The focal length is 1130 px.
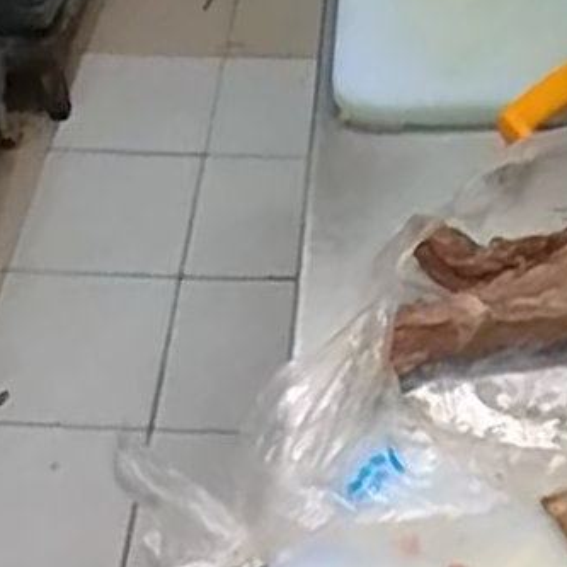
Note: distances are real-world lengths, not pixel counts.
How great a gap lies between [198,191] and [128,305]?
0.34 metres

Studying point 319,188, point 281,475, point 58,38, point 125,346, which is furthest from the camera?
point 58,38

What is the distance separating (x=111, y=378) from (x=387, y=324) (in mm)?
1203

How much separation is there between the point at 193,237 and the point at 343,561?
152.0cm

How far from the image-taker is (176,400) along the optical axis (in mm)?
1864

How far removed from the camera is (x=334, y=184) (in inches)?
35.74

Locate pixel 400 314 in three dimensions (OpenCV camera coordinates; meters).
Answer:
(0.076, 0.019, 0.735)

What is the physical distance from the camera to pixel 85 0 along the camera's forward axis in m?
2.35

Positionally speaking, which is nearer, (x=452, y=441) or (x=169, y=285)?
(x=452, y=441)

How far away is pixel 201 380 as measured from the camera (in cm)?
186.2

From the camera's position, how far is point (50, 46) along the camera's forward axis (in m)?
2.21

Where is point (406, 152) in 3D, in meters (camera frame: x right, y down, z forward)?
(0.098, -0.104, 0.893)

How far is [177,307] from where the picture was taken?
185.2 cm

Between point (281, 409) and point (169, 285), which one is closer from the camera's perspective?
point (281, 409)

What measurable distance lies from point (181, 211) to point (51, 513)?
663 mm

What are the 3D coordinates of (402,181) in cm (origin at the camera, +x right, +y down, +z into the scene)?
(9.1, -7.8, 86.2)

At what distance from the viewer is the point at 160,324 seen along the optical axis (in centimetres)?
186.2

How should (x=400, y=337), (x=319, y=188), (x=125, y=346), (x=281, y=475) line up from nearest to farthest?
(x=281, y=475)
(x=400, y=337)
(x=319, y=188)
(x=125, y=346)

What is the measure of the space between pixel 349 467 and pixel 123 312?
1222 millimetres

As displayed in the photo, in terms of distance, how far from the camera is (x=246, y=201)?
213.3 centimetres

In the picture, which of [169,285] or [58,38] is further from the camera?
[58,38]

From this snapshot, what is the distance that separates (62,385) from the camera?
1.83 metres

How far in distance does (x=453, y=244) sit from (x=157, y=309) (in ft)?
3.73
